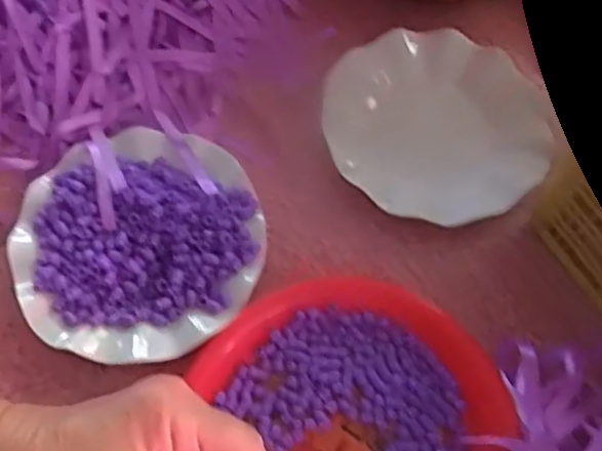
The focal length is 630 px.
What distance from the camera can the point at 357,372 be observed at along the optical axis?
0.449 meters

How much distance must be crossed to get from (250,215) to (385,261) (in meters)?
0.113

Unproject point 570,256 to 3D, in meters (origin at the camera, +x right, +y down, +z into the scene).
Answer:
(0.203, 0.024, 0.470)

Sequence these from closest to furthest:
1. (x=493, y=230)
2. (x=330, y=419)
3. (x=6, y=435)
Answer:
(x=6, y=435) → (x=330, y=419) → (x=493, y=230)

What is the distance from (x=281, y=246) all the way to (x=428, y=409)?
0.168 m

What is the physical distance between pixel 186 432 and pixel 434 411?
0.718 feet

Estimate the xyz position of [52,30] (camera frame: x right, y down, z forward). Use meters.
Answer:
(-0.205, -0.161, 0.517)

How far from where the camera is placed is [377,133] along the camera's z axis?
554mm

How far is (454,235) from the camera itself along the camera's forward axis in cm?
49.5

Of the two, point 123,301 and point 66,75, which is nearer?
point 123,301

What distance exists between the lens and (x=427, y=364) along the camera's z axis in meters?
0.454

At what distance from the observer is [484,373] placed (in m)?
0.440

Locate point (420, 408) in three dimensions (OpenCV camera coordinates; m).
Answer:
(0.084, 0.128, 0.438)

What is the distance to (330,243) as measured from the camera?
0.507m

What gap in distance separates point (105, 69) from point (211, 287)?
0.704 ft

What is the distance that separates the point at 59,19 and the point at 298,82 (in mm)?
208

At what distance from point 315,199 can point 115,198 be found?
6.38 inches

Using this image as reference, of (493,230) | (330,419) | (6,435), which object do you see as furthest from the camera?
(493,230)

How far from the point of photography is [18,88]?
1.748 ft

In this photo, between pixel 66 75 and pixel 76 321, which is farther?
pixel 66 75

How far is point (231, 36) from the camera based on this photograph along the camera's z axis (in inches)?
22.37

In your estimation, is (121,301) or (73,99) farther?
(73,99)

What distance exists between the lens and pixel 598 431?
0.415m
